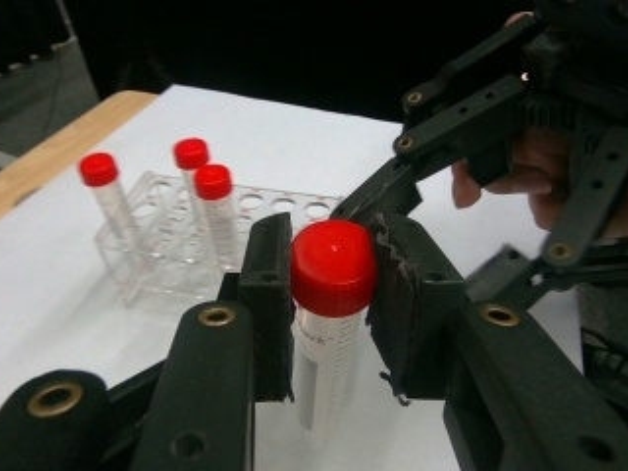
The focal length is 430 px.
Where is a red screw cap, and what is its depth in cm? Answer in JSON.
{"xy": [334, 260], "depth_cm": 8.5}
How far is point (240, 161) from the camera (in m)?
0.461
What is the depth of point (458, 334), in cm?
6.9
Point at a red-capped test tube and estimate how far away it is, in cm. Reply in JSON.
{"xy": [212, 177], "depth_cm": 23.2}
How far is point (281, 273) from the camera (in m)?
0.075
